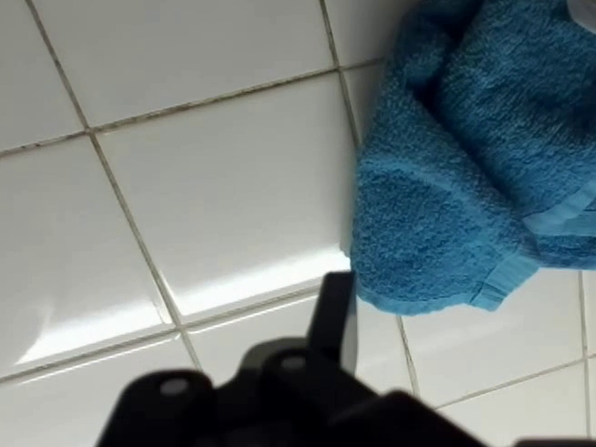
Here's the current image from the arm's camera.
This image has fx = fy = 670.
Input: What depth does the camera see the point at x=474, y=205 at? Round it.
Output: 28 cm
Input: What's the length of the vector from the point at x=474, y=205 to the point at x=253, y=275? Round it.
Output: 13 cm
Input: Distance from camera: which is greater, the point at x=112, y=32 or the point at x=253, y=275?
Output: the point at x=253, y=275
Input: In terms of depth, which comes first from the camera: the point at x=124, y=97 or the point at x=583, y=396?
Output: the point at x=124, y=97
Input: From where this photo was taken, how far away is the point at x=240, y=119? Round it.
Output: 31 cm
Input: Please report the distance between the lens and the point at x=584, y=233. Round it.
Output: 34 cm
